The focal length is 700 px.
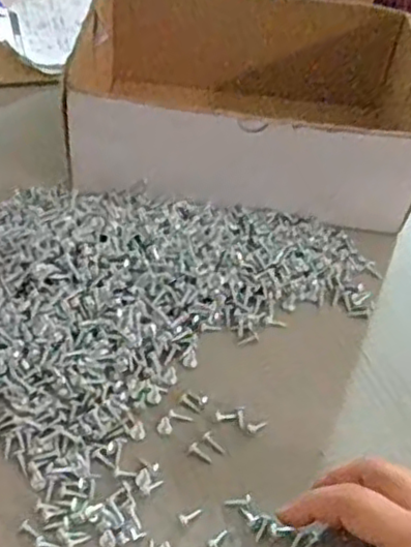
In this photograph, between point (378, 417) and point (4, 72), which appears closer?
point (378, 417)

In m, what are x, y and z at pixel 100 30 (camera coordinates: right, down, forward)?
(-0.079, -0.182, 0.538)

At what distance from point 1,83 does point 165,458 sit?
1.272 ft

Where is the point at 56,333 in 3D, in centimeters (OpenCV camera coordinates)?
(-8.9, 3.6, 41.3)

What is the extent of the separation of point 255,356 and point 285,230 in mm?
101

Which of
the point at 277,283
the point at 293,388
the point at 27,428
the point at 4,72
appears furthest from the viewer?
the point at 4,72

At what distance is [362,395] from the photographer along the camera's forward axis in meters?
0.43

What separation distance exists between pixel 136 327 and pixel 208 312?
0.05m

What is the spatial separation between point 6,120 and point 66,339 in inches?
10.23

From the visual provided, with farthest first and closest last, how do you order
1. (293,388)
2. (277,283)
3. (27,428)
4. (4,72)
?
(4,72)
(277,283)
(293,388)
(27,428)

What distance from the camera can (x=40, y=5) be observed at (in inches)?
27.45

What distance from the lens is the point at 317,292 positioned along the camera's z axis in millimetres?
479

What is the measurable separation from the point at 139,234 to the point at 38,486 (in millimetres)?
166

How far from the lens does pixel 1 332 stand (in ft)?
1.34

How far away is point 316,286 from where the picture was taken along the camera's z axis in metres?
0.48

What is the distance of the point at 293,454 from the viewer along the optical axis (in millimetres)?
397

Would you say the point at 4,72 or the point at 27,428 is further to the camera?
the point at 4,72

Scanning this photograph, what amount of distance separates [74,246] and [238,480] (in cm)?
17.5

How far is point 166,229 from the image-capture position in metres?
0.45

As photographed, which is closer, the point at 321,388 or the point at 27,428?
the point at 27,428

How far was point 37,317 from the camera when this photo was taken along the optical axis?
0.41 meters

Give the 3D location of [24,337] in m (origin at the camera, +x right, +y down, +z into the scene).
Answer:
(-0.107, 0.038, 0.408)

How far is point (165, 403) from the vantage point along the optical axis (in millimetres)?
405
